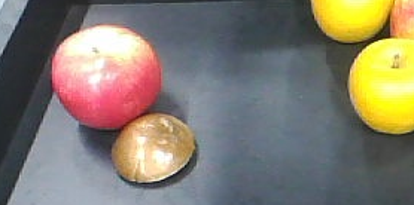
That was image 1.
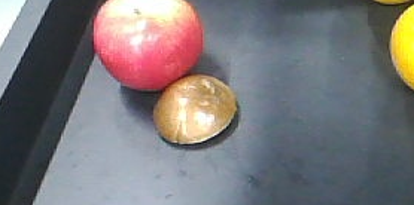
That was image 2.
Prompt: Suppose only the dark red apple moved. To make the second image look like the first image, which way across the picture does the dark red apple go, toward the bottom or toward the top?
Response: toward the bottom

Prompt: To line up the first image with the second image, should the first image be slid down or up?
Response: up

